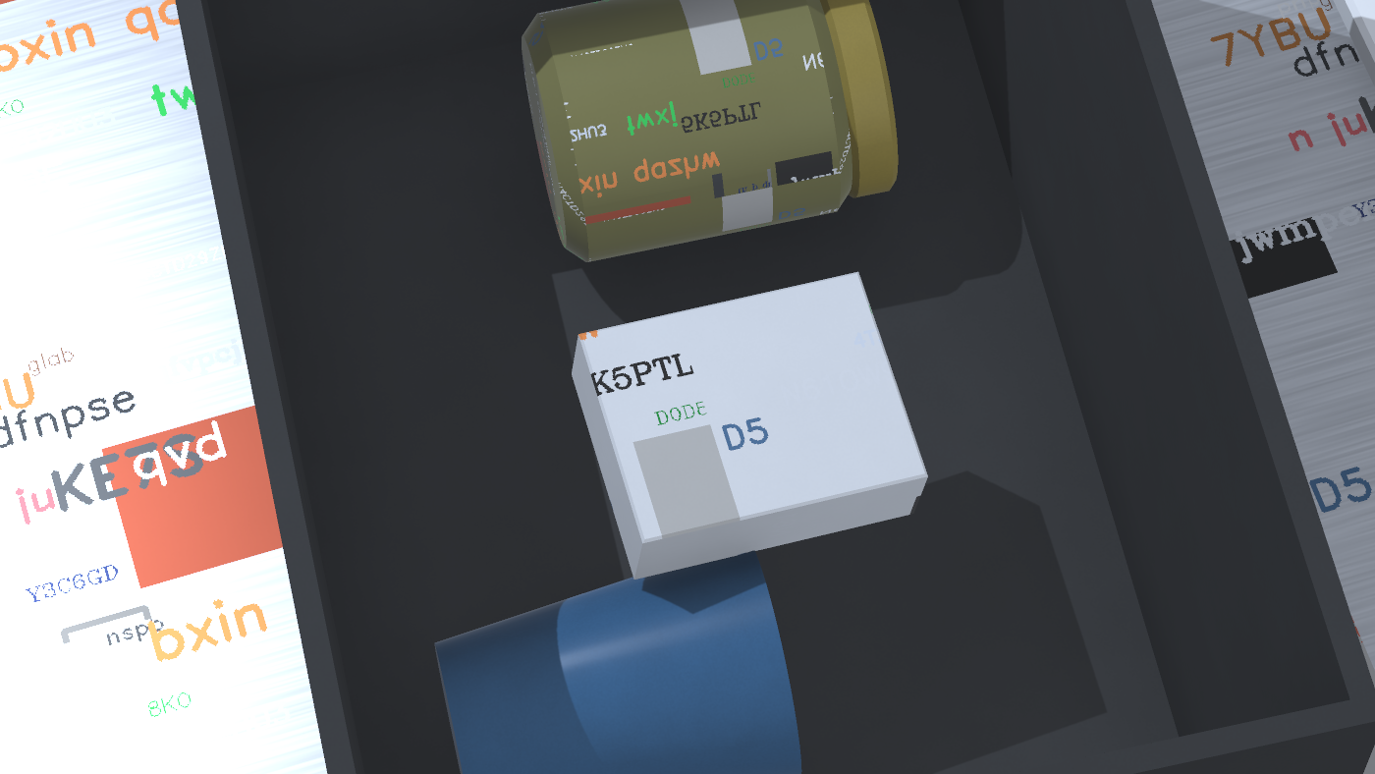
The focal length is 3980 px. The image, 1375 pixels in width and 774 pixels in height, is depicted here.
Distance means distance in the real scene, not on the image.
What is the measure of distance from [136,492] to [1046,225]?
302 mm

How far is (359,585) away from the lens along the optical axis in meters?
1.25

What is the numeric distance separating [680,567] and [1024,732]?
128 mm

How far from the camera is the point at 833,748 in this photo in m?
1.22

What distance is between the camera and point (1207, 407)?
1089mm

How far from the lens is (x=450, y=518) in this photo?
1.26 meters

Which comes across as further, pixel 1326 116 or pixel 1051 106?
pixel 1326 116

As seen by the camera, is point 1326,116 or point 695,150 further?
point 1326,116

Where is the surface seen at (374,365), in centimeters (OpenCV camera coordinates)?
(-10.1, -0.7, 128.3)

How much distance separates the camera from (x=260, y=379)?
1038mm

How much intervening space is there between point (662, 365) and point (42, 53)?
28.8cm

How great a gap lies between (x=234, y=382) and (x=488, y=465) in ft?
0.29

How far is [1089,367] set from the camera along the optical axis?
4.083 ft

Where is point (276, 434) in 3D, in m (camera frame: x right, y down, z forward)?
(-0.106, 0.012, 1.031)

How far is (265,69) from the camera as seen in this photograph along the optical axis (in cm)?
131.6

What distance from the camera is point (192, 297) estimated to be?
1.30 meters
